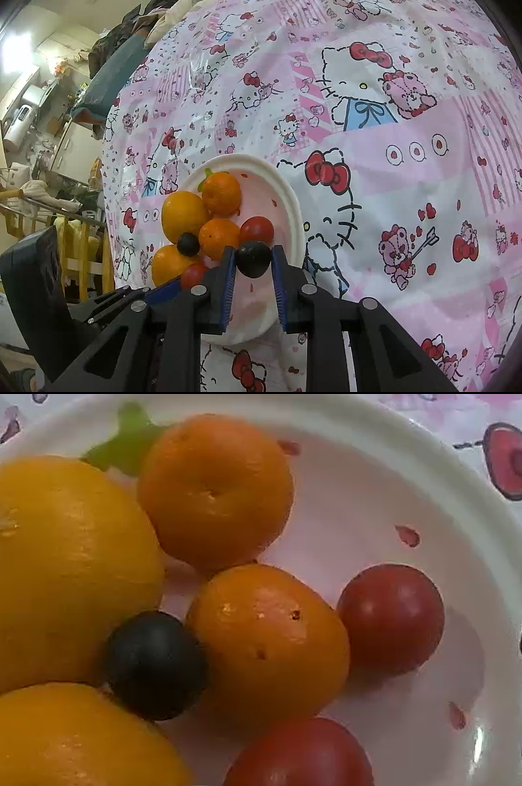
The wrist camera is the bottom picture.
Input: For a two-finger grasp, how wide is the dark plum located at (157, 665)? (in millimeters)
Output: About 24 mm
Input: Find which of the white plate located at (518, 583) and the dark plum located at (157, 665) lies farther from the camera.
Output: The white plate
